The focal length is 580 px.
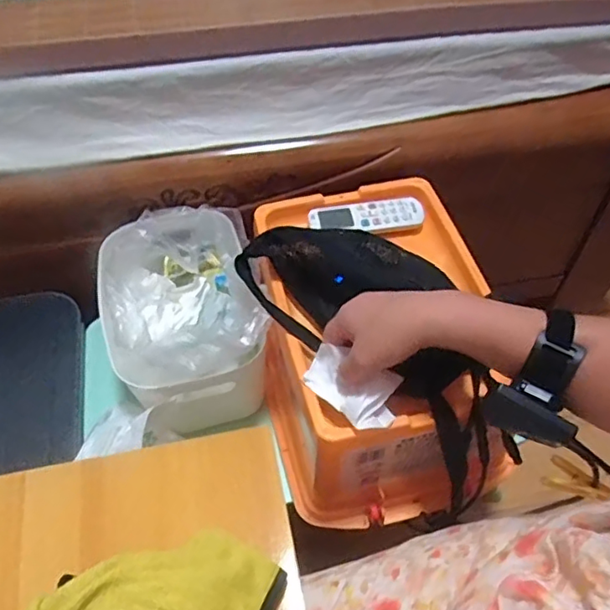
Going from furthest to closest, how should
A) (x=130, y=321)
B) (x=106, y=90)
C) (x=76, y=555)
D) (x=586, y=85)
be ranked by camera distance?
(x=586, y=85), (x=106, y=90), (x=130, y=321), (x=76, y=555)

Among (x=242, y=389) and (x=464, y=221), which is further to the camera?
(x=464, y=221)

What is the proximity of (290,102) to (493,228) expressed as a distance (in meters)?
0.40

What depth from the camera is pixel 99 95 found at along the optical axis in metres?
0.71

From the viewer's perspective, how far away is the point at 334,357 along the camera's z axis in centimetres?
55.7

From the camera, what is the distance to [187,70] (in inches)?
28.19

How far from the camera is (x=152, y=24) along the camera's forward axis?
2.372 feet

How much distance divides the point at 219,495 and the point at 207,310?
9.88 inches

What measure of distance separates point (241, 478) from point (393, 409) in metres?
0.16

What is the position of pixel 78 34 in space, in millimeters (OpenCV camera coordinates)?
(-272, -324, 725)

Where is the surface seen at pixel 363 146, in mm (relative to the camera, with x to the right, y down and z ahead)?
(80, -216, 798)

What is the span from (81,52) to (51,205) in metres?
0.19

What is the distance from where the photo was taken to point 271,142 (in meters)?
0.78

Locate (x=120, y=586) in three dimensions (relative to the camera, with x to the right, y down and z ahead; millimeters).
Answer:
(-129, 197, 397)

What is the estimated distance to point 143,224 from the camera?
2.292 feet

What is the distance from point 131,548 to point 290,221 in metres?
0.42

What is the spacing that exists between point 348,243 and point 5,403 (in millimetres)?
485

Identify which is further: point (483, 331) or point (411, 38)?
point (411, 38)

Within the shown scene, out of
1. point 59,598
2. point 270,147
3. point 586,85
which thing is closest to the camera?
point 59,598

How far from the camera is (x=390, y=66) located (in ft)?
2.52

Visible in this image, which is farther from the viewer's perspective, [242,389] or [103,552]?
[242,389]

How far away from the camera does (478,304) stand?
46.9 cm

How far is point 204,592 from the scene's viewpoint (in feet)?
1.30
